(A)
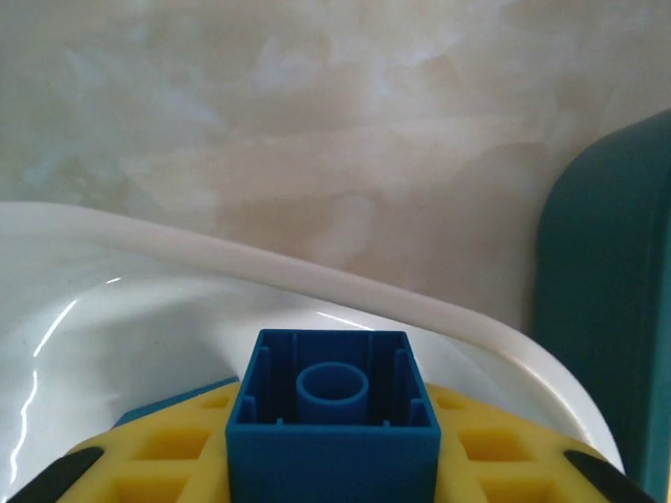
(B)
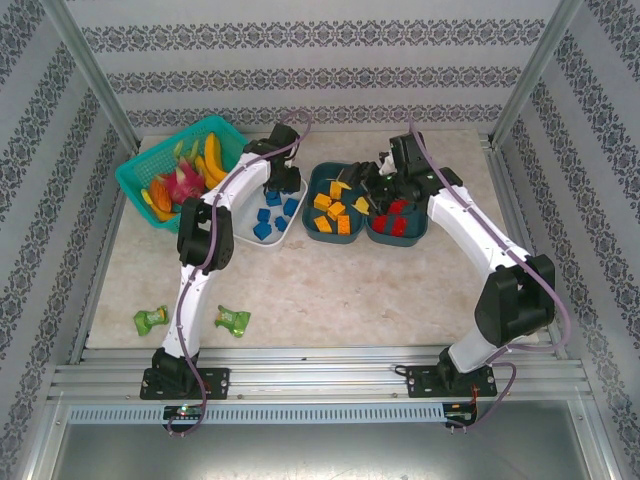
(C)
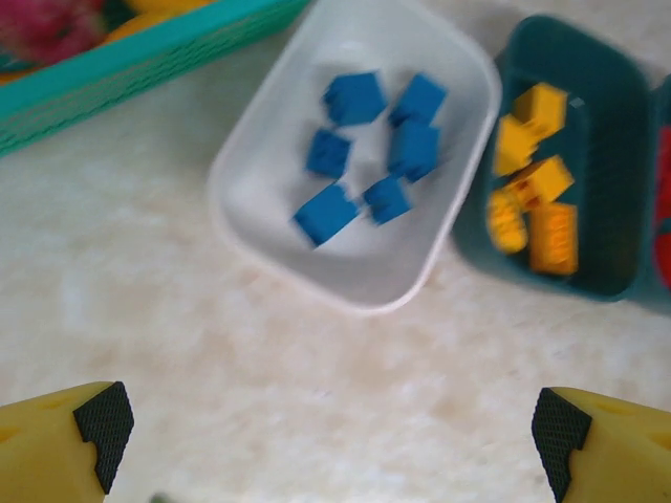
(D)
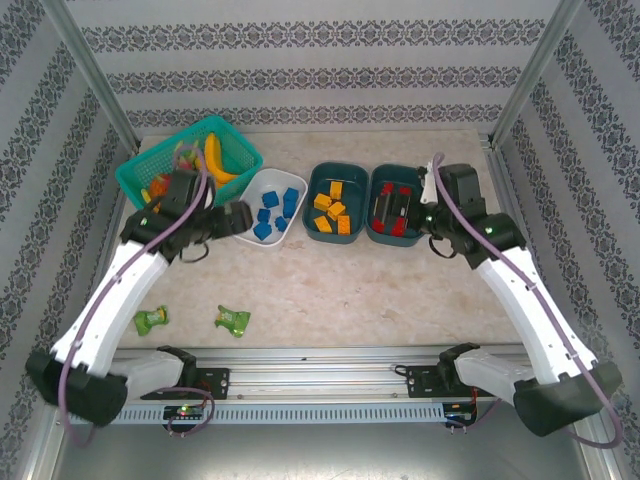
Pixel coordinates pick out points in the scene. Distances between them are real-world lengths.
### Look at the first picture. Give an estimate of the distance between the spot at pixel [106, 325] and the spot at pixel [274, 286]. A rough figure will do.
81 millimetres

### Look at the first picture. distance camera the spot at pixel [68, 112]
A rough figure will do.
127 millimetres

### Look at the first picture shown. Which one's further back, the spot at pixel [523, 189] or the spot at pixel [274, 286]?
the spot at pixel [523, 189]

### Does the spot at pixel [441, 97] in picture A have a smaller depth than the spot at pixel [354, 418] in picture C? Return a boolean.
true

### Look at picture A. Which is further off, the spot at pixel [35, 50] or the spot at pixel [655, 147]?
the spot at pixel [35, 50]

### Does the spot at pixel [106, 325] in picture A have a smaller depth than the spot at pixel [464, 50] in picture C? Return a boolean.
true

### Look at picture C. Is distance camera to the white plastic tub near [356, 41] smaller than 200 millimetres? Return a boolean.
false

